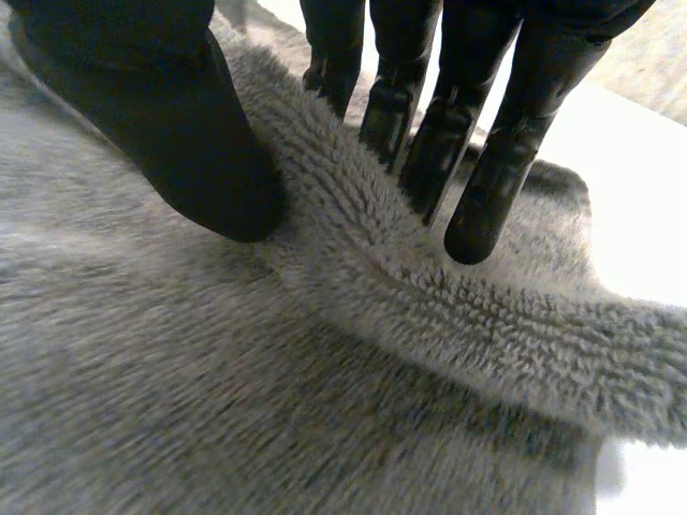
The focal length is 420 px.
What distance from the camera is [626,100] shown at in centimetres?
56.8

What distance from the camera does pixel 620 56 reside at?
0.565m

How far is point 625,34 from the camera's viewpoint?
1.823ft
